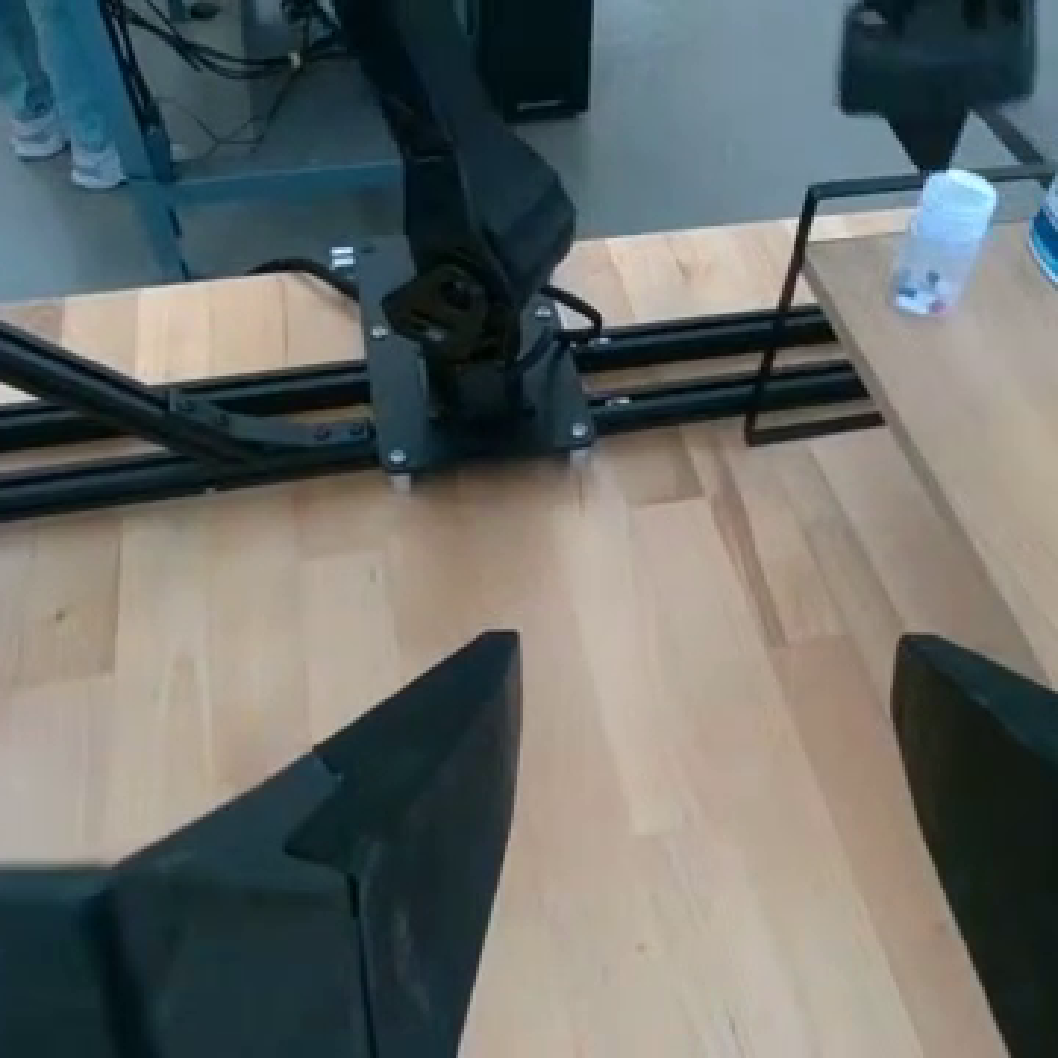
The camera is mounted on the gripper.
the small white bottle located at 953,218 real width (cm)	3
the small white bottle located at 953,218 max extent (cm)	6
